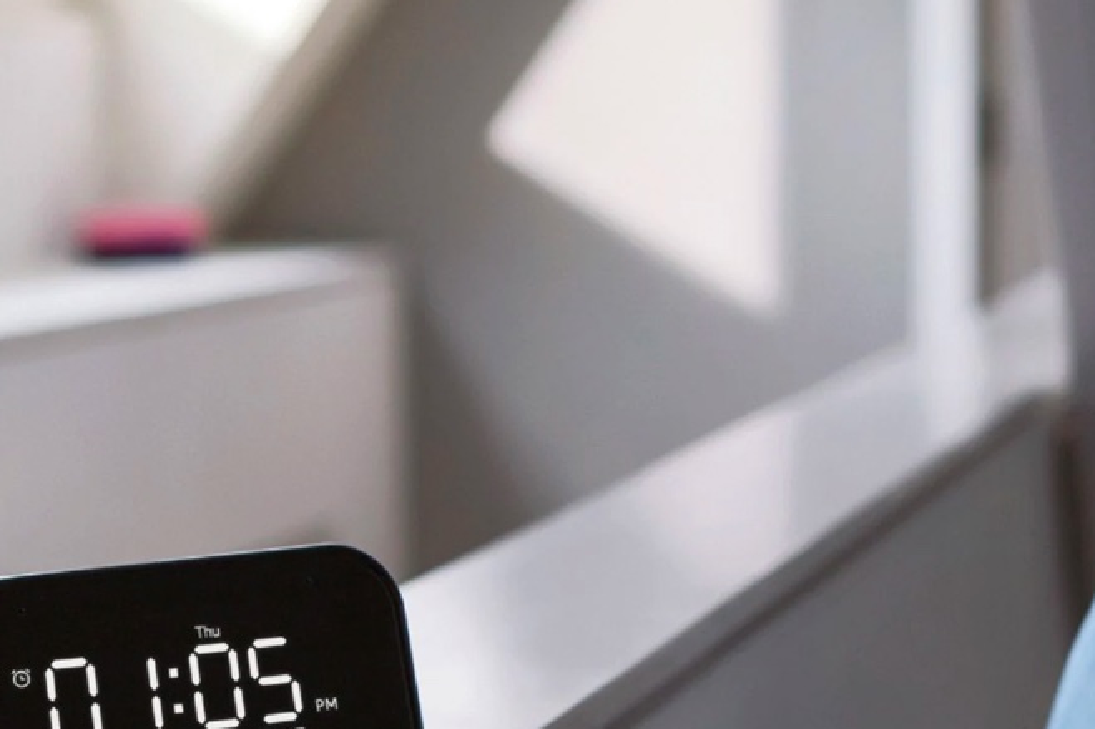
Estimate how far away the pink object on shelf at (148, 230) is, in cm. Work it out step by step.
Edge pixels: (74, 232), (206, 232)
Real span ≈ 16.7 cm
Span in pixels = 206 - 74 = 132 px
Focal length ≈ 2370 px
Distance = focal length × real span / span in pixels = 2370 × 16.7 / 132 = 299.8 cm
